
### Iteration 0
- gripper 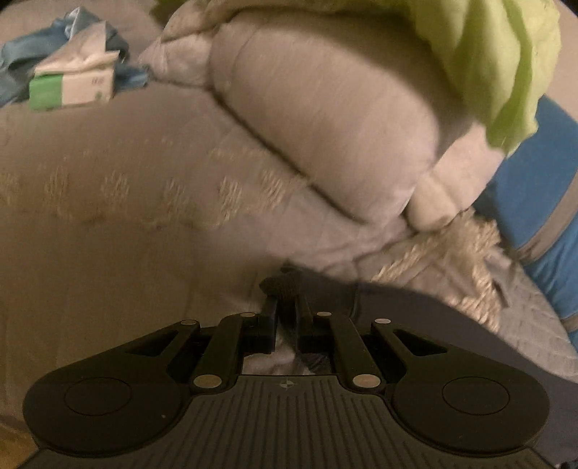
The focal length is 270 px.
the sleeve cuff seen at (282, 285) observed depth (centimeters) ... 15
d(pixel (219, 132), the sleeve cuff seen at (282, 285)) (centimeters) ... 21
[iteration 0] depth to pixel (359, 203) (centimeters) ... 25
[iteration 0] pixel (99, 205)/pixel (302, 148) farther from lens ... pixel (302, 148)

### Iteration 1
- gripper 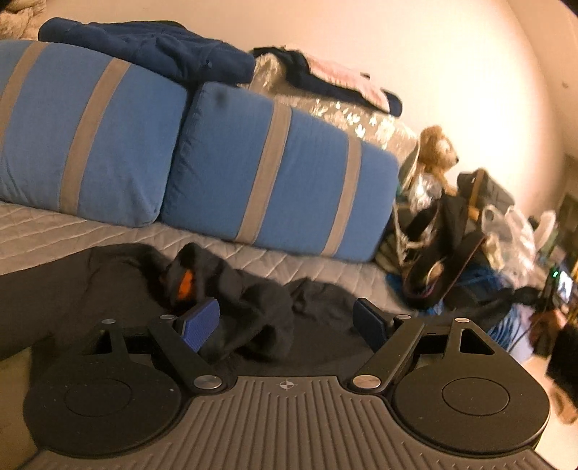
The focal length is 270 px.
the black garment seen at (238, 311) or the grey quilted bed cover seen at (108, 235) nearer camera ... black garment
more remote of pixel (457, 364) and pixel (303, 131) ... pixel (303, 131)
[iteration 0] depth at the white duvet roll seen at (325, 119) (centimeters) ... 21

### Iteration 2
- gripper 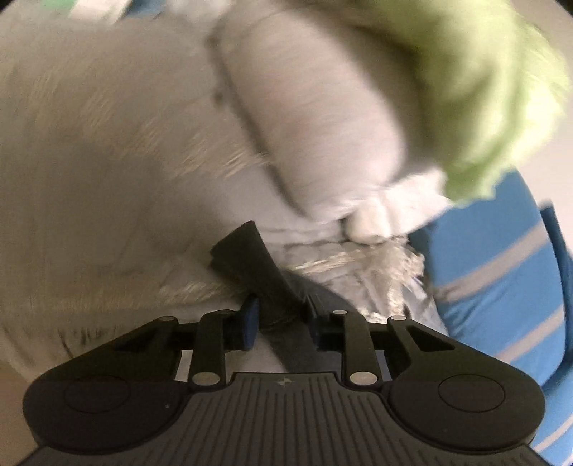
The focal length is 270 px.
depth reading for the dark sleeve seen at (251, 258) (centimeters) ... 16
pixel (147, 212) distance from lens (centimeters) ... 18
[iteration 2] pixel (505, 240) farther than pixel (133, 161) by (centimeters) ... 22
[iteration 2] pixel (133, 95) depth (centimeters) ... 19

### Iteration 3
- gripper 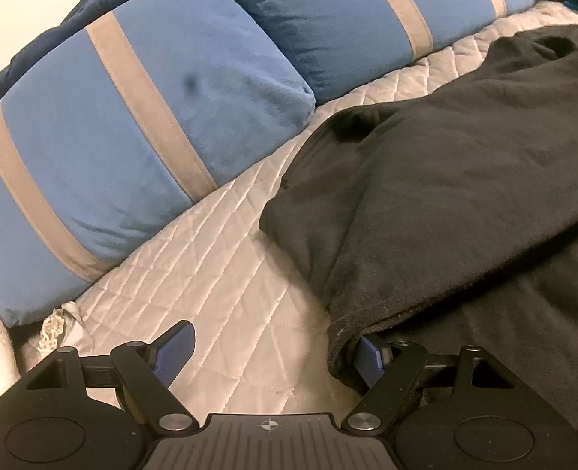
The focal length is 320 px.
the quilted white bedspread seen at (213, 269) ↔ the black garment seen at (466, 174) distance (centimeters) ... 23
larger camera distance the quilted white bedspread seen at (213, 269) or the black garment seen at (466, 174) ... quilted white bedspread
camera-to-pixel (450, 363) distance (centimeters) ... 8
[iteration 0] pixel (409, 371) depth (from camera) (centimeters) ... 6
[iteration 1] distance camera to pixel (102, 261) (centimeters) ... 32
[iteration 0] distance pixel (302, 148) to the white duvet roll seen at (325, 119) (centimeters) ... 4
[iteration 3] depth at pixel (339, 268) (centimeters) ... 17
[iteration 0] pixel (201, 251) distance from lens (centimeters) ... 20
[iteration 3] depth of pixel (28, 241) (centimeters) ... 32
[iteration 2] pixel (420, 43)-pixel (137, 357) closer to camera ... pixel (137, 357)
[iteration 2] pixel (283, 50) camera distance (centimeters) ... 21
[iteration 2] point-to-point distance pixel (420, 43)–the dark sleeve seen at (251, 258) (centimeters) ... 20
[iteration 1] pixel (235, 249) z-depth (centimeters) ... 57
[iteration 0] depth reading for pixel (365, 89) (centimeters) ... 18
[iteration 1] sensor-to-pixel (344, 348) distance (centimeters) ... 39
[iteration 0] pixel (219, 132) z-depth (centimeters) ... 29
